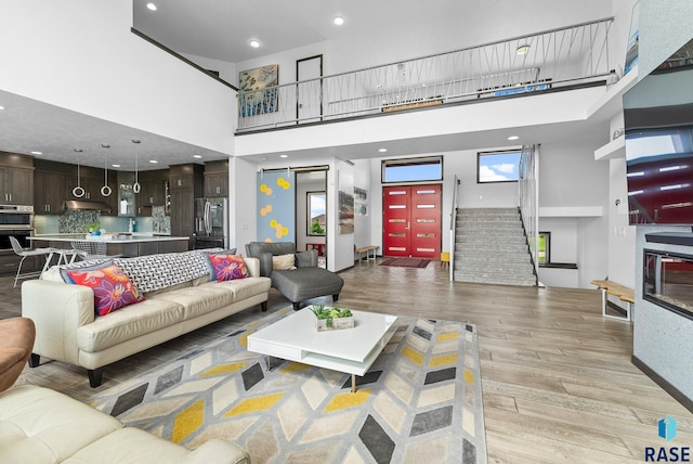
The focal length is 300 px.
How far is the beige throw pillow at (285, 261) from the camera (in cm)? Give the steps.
Edges: (272, 261), (294, 261)
Real size ≈ 35.0 cm
Size in pixels = 294 - 272 = 22 px
Depth = focal length * real size / size in pixels = 300 * 35.0 / 22 = 477.3 cm
